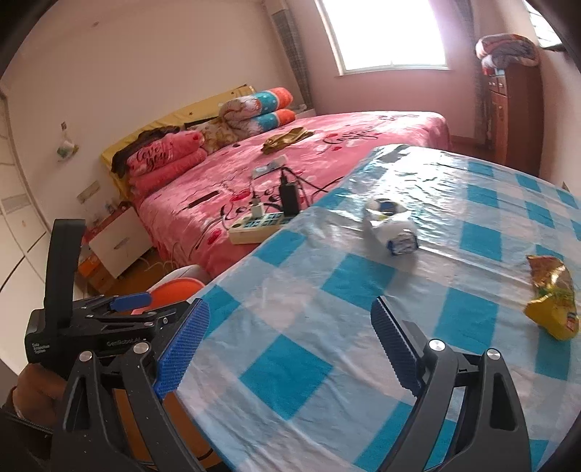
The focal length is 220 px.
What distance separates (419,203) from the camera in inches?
10.56

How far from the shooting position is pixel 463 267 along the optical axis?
0.569ft

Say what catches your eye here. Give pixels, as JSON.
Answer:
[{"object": "yellow snack bag", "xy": [553, 301]}]

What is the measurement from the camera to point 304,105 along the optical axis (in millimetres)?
2614

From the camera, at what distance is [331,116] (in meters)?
1.71

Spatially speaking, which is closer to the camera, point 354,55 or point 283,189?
point 283,189

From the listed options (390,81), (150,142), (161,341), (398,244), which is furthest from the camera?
(390,81)

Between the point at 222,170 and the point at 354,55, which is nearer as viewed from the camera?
the point at 222,170

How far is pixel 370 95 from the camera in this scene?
2.21m

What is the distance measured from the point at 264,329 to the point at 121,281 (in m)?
1.89

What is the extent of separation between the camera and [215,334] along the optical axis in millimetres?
193

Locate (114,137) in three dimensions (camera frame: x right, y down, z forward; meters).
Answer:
(-1.643, -0.955, 1.409)

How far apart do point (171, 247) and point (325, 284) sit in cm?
80.5

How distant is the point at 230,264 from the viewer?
47.0 cm

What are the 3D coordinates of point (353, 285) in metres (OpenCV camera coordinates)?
(0.057, 0.042, 0.201)

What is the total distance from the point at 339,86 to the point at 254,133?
150.8 centimetres

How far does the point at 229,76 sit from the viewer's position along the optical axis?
6.775 ft

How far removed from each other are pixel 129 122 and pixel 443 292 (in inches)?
95.30
